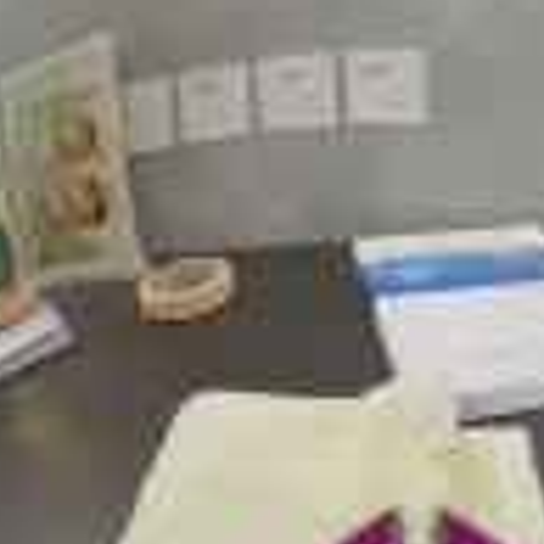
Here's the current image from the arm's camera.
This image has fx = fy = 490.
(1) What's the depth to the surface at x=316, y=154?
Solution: Approx. 57.4 cm.
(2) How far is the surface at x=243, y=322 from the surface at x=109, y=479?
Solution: Approx. 20.4 cm.
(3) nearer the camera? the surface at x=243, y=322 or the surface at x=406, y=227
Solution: The surface at x=243, y=322.
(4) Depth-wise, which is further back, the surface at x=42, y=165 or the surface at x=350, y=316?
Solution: The surface at x=42, y=165.
